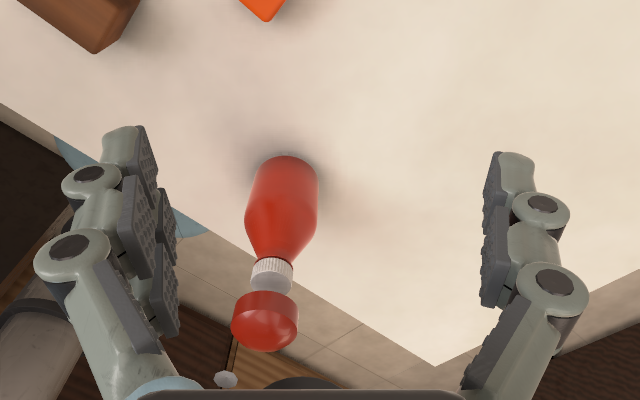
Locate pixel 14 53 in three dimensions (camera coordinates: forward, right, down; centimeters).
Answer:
(38.6, -29.8, -14.3)

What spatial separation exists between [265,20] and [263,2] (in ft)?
0.05

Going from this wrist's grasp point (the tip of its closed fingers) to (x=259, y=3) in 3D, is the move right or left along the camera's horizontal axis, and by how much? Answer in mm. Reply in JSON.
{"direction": "left", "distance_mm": 51}

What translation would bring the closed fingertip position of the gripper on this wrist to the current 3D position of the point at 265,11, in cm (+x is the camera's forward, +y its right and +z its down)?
(18.3, -4.6, -14.8)

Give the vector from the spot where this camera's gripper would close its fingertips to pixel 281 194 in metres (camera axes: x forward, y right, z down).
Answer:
(0.240, -0.039, 0.004)

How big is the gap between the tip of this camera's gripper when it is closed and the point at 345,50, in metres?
0.27

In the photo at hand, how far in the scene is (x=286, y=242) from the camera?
364mm

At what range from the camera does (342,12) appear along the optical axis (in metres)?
0.36

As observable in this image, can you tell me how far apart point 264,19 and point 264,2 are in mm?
13

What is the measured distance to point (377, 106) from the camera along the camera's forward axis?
1.349 ft

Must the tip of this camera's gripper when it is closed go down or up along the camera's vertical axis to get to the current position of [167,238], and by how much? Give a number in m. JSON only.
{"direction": "down", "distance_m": 0.022}

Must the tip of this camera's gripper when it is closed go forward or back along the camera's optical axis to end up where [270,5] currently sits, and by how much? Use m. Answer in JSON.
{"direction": "forward", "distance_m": 0.180}

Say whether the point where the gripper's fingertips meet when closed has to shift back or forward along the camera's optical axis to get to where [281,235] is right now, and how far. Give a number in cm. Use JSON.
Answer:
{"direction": "forward", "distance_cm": 21.9}

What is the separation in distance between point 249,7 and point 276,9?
0.02 meters

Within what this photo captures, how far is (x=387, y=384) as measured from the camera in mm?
2176

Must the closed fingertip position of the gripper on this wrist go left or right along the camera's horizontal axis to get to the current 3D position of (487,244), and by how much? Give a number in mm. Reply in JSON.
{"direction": "right", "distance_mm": 47}

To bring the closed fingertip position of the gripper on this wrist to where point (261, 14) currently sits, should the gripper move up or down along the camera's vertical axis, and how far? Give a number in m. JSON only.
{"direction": "up", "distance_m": 0.146}

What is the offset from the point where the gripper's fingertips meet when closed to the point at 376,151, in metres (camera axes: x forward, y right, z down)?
(0.298, 0.062, -0.045)

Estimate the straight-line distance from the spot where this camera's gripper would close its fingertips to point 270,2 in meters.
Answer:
0.24

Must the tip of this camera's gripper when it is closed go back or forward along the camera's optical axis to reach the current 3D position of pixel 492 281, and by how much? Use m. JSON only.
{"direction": "back", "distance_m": 0.044}
